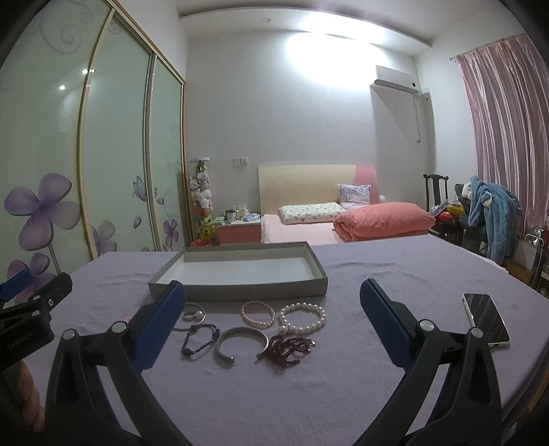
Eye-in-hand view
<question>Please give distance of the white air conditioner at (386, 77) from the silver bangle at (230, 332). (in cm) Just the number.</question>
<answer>307.2</answer>
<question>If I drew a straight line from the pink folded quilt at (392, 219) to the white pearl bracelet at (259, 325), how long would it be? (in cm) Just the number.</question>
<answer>127.3</answer>
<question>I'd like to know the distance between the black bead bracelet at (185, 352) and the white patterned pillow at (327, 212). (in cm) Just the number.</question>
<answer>191.8</answer>
